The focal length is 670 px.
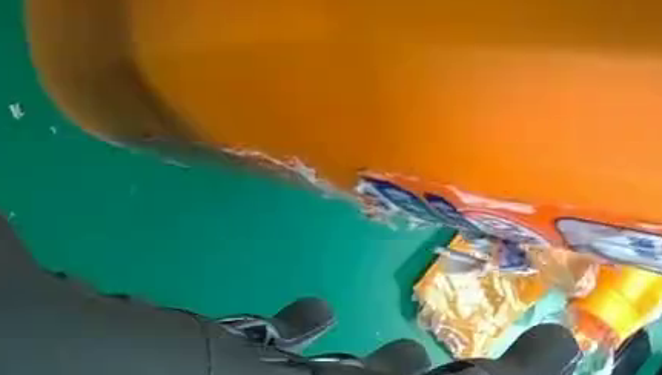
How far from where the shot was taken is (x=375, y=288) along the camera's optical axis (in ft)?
1.282

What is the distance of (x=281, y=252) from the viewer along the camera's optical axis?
34.0 centimetres

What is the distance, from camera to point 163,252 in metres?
0.300

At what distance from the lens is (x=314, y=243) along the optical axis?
0.351m

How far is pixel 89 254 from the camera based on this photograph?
28.1 cm

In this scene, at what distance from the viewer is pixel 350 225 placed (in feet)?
1.181

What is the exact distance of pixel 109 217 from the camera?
28.0 centimetres

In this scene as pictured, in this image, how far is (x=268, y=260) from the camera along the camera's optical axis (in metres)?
0.337

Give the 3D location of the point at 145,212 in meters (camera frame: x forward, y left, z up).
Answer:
(0.288, 0.076, -0.011)

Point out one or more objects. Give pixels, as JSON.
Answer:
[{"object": "bottle", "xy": [529, 20]}]

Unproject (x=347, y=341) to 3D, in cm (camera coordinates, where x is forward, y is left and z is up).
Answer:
(39.5, -1.1, -9.2)
